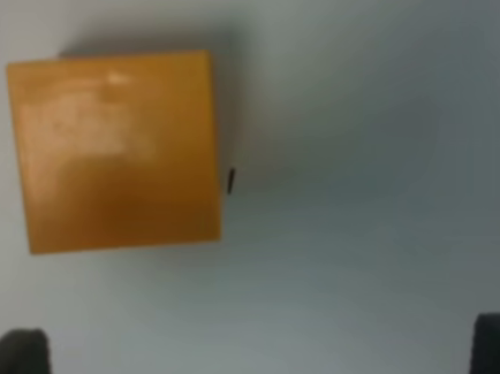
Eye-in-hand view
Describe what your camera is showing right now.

An orange, box-shaped object sits toward the upper left on a plain, pale grey-blue surface, with a short thin dark mark just beside it. Dark shapes, likely your gripper's fingers, poke in at the bottom corners. The rest of the surface looks empty, with some soft shadows.

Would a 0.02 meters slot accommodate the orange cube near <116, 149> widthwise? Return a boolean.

False

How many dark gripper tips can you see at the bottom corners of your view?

There are two dark tips, one in each bottom corner.

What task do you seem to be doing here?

Probably picking up a block

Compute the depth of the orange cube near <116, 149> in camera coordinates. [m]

0.145 meters.

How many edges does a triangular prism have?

Nine edges

